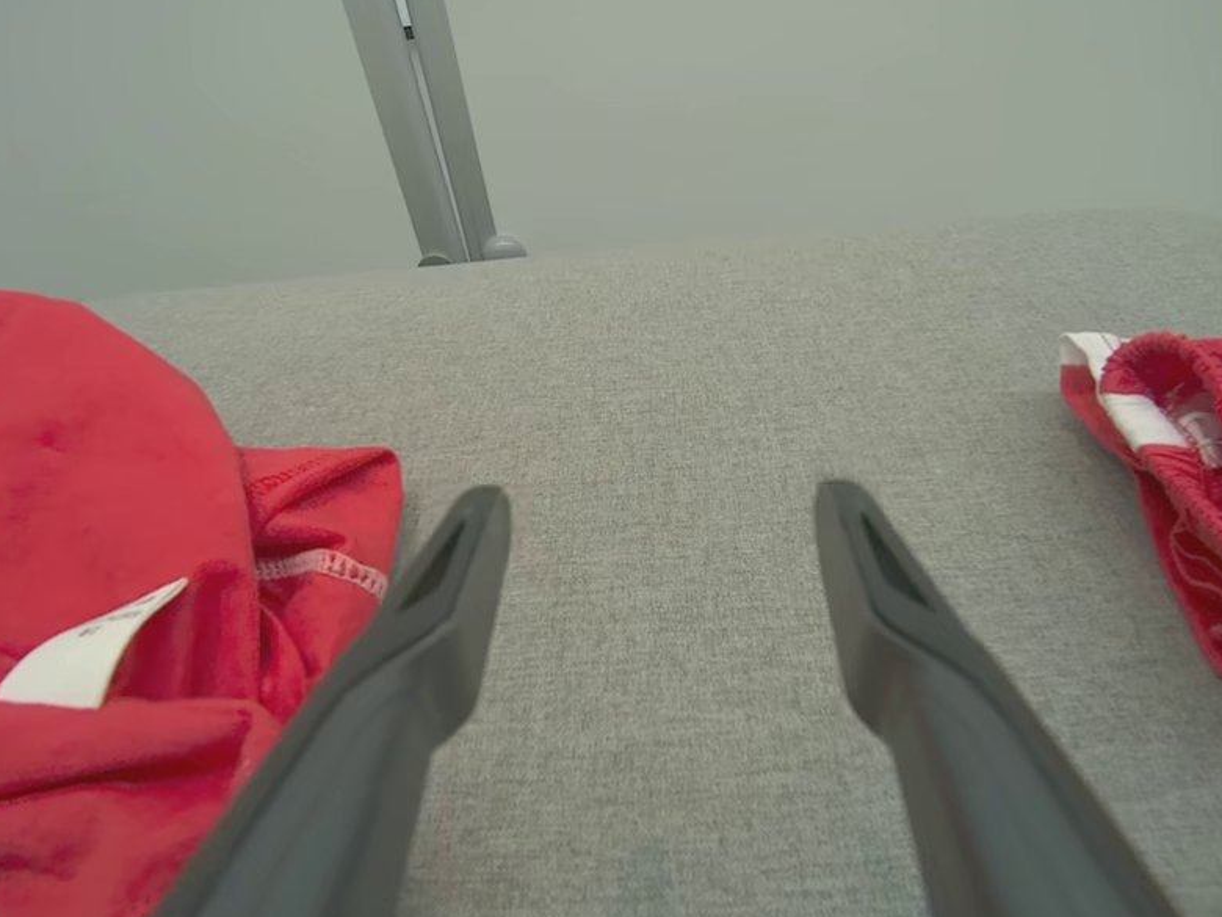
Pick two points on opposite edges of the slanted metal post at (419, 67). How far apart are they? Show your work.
True span ≈ 7.4 cm
Edges: (368, 82), (457, 57)
Apparent span = √((457 - 368)² + (82 - 57)²) = 92 px
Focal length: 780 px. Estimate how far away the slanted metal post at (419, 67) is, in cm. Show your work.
Depth = focal length × true span / apparent span = 780 × 7.4 / 92 = 62.7 cm
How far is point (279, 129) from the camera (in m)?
0.636
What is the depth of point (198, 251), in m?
0.708
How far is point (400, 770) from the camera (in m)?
0.072
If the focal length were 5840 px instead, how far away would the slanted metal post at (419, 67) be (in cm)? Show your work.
Depth = focal length × true span / apparent span = 5840 × 7.4 / 92 = 469.7 cm
